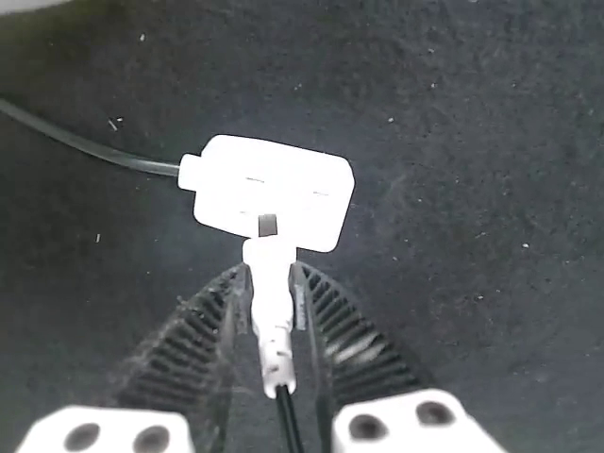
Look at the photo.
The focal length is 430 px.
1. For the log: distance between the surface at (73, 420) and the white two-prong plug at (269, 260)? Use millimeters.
65
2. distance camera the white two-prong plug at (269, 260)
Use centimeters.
12.7
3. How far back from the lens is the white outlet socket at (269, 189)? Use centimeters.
13.8
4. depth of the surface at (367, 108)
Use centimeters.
14.5
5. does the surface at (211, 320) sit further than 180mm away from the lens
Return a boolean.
false
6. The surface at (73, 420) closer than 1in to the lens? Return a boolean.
false
